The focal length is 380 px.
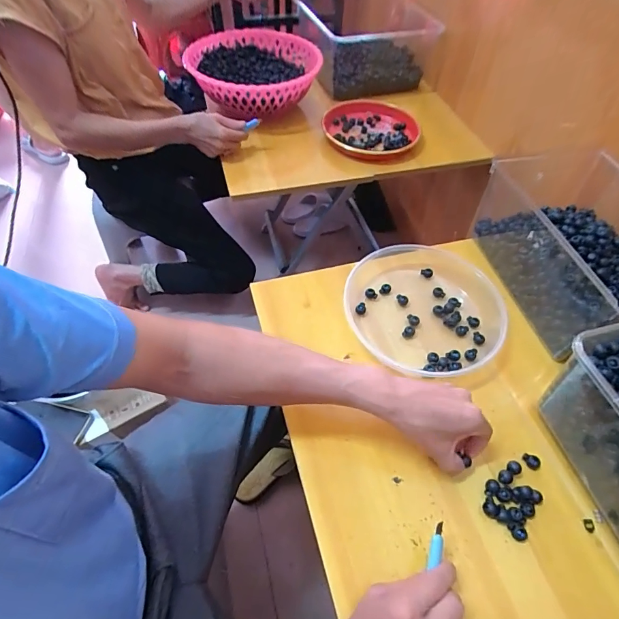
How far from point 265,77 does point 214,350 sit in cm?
82.1

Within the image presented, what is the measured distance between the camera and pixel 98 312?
30.8 cm

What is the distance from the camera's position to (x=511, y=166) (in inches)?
24.17

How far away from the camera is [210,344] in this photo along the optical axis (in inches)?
15.32

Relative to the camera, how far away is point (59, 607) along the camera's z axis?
0.902 feet

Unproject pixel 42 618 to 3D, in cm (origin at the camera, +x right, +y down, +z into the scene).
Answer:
(-18.0, 20.9, 25.7)

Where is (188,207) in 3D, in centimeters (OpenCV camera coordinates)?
(-29.9, -25.2, 95.4)

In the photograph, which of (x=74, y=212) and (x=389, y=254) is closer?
(x=389, y=254)

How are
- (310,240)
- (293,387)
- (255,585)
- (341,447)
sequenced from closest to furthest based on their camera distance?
(293,387) < (341,447) < (255,585) < (310,240)

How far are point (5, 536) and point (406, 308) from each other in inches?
19.93

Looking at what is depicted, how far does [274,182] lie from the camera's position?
0.96m

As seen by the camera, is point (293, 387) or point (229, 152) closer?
point (293, 387)

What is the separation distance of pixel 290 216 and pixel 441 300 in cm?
98.8

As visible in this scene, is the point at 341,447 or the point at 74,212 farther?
the point at 74,212

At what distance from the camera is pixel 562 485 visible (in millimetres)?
436

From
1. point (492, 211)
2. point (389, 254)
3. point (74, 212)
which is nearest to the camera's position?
point (389, 254)

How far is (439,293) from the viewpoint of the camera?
1.963ft

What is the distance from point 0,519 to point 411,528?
0.37 m

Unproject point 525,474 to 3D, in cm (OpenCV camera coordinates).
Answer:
(25.4, 19.4, 43.9)

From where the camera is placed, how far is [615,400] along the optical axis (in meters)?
0.35

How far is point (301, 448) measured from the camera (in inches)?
18.05

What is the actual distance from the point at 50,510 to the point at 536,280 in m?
0.61

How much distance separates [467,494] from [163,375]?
36.2 cm
